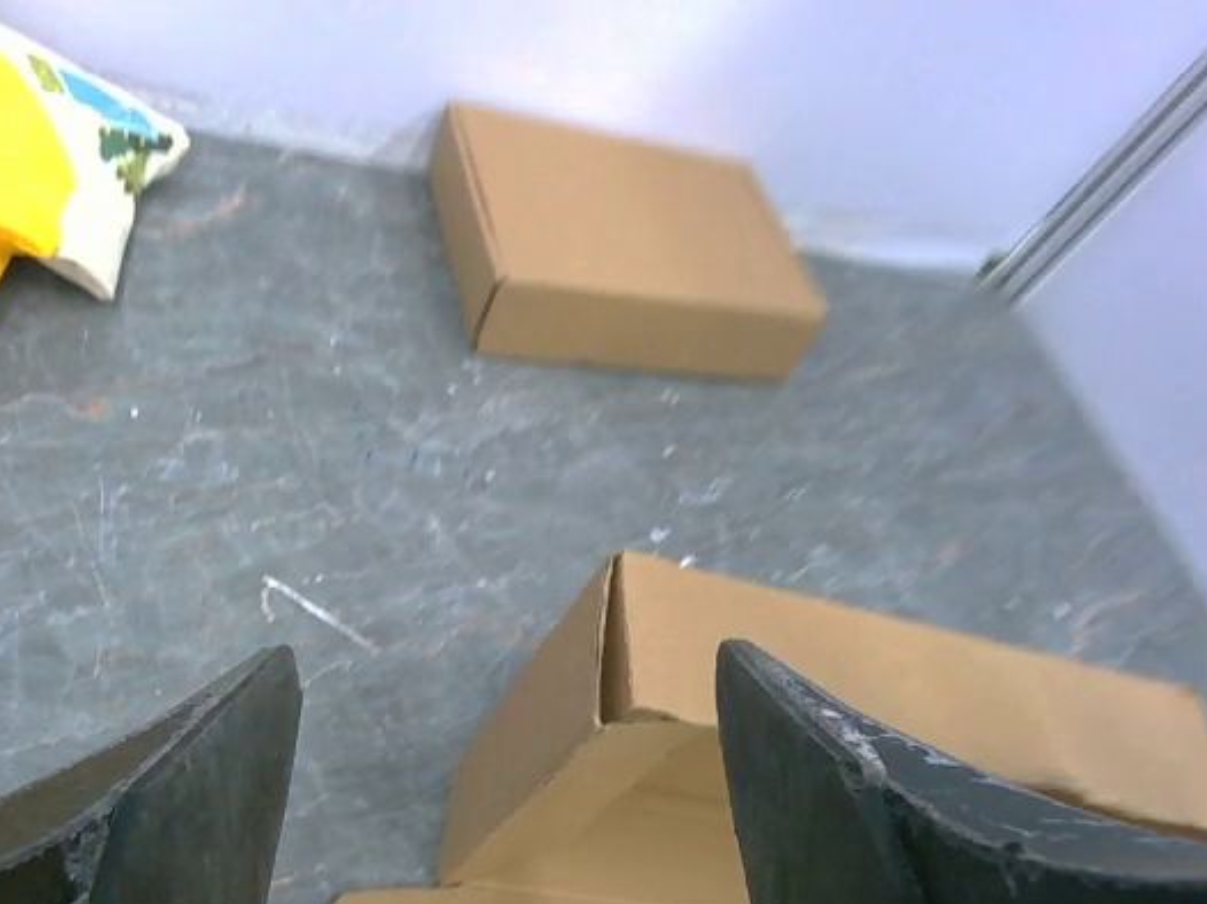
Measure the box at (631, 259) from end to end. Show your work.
Physical size ≈ 28.0 cm
Edge pixels: (442, 221), (820, 297)
Size in the image = √((820 - 442)² + (297 - 221)²) = 386 px
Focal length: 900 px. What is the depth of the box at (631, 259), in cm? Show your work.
Distance from the camera = focal length × physical size / size in the image = 900 × 28.0 / 386 = 65.3 cm
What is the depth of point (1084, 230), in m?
0.872
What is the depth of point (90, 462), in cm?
45.7
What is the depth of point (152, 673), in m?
0.408
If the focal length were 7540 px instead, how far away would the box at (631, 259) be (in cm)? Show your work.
Distance from the camera = focal length × physical size / size in the image = 7540 × 28.0 / 386 = 546.9 cm
